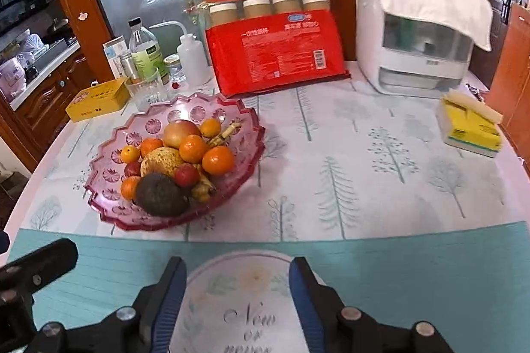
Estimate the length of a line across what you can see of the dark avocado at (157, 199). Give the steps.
Physical size: about 5.0 cm
Endpoints: (146, 211), (175, 182)
Apparent size = sqrt((175 - 146)^2 + (211 - 182)^2) = 41 px
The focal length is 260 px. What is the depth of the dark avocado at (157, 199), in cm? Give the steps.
Distance = focal length * physical size / apparent size = 260 * 5.0 / 41 = 31.7 cm
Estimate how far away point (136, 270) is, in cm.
33.1
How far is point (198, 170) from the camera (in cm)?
36.8
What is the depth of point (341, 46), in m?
0.472
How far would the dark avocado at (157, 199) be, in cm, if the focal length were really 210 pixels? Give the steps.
Distance = focal length * physical size / apparent size = 210 * 5.0 / 41 = 25.6 cm
